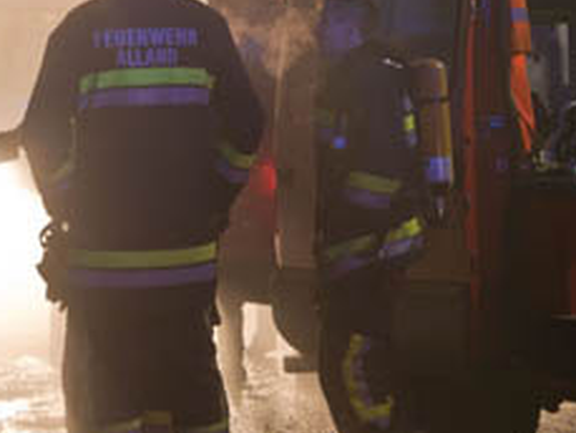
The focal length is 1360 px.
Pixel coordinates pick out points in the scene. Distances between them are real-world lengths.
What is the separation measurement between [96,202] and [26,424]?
3.11 m

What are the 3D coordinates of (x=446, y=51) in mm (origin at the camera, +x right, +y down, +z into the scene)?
(625, -653, 5382)

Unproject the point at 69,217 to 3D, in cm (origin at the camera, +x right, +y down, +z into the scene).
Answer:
(-69, 0, 423)

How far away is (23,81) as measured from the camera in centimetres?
3247

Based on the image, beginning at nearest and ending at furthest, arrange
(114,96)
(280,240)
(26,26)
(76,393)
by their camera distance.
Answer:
(114,96), (76,393), (280,240), (26,26)

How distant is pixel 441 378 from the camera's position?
5.82 m

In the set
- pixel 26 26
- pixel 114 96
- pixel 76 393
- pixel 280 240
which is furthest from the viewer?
pixel 26 26

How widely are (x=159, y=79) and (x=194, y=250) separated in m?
0.54

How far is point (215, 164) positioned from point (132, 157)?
277 mm

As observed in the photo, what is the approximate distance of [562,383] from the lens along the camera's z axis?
5.03 metres

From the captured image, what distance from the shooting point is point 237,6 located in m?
7.10

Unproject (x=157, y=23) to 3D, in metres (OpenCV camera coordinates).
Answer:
(-0.40, -0.59, 4.14)

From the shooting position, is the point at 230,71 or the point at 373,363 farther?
the point at 373,363

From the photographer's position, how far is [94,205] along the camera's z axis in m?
4.14

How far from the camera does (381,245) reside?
17.2 ft

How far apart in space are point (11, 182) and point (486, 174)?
80.0 feet

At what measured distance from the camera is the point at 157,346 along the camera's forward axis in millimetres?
4139

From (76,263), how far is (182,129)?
0.53 metres

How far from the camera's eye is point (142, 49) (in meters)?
4.11

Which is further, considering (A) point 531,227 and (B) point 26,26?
(B) point 26,26

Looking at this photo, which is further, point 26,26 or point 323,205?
point 26,26

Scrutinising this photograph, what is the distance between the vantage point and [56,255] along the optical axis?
14.7 ft

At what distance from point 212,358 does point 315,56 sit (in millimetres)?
2396
